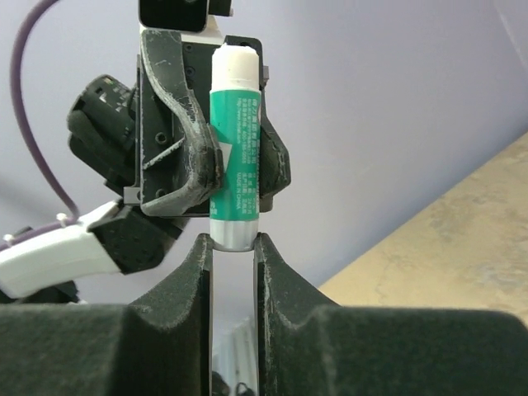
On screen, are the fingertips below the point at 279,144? Yes.
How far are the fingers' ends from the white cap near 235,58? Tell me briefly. The white cap near 235,58 sits 0.081 m from the gripper's fingertips.
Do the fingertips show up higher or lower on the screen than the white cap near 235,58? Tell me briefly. In the image, the fingertips appear lower than the white cap near 235,58.
